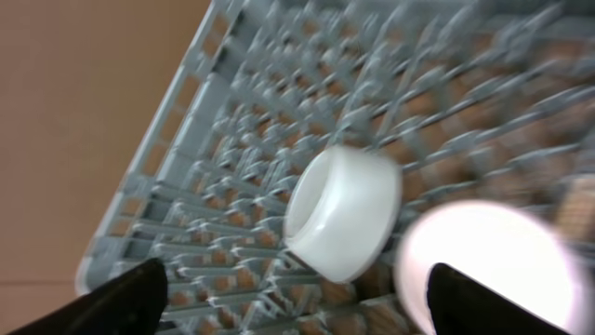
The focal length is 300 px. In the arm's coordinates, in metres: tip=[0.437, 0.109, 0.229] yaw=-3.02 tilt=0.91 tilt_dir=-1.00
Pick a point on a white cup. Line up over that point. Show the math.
White cup: pixel (346, 196)
Going straight down, the gripper lands at: (393, 275)
Gap right in the picture ≈ -0.025 m
Gap up in the picture ≈ 0.055 m
Picture right, in the arm's axes = (cos(yaw), sin(yaw)) = (cos(-3.02), sin(-3.02)) = (-0.993, -0.121)
Picture up, in the arm's axes = (-sin(yaw), cos(yaw)) = (0.121, -0.993)
Move = gap right × picture right + gap up × picture up = -0.025 × (-0.993, -0.121) + 0.055 × (0.121, -0.993) = (0.031, -0.052) m
Target = tip + move = (0.437, 0.109) + (0.031, -0.052) = (0.468, 0.057) m
Length of the move = √(0.031² + (-0.052)²) = 0.061 m
Lined up to begin with (within 0.02 m)? 0.061 ≥ 0.02, so no
